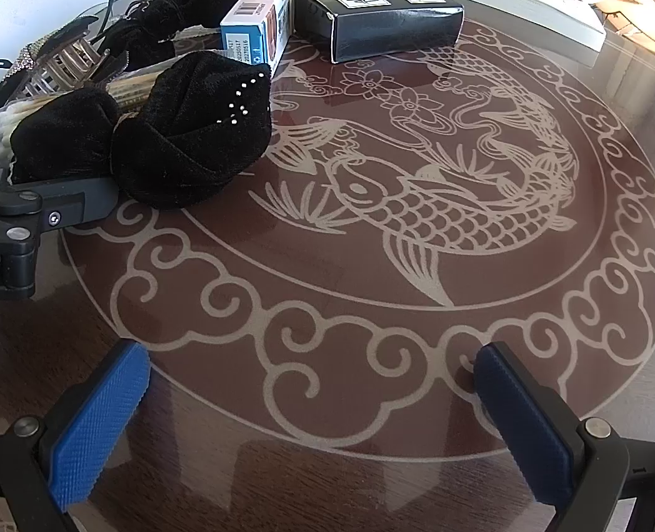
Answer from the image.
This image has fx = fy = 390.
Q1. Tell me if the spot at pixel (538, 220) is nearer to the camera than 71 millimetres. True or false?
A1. false

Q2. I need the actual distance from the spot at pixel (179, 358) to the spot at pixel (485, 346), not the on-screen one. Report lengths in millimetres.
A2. 97

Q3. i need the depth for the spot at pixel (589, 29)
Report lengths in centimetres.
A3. 26.0

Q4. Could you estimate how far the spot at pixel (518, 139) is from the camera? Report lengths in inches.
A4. 7.1

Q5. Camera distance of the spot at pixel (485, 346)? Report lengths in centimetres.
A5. 11.3

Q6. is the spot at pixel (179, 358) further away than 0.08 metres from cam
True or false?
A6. true

